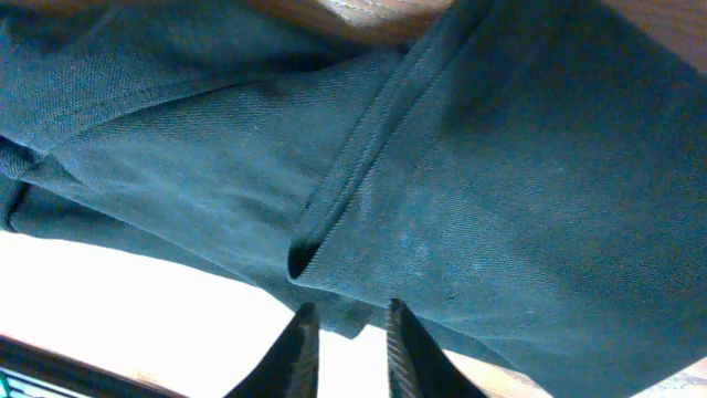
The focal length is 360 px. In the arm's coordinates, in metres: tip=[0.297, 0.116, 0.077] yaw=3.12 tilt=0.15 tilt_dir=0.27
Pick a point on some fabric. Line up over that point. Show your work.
Fabric: at (460, 173)
Where the gripper would land: (371, 219)
Offset right in the image ≈ 0.033 m
Offset up in the image ≈ 0.021 m
Image right, in the arm's axes = (cos(yaw), sin(yaw)) = (cos(3.12), sin(3.12)) = (-1.000, 0.022)
Image up, in the arm's axes = (-sin(yaw), cos(yaw)) = (-0.022, -1.000)
Move = offset right × image right + offset up × image up = 0.033 × (-1.000, 0.022) + 0.021 × (-0.022, -1.000) = (-0.033, -0.020) m
Target = tip + move = (0.297, 0.116) + (-0.033, -0.020) = (0.264, 0.096) m
Length of the move = √((-0.033)² + (-0.020)²) = 0.039 m
Lined up to begin with (within 0.02 m)? 0.039 ≥ 0.02, so no
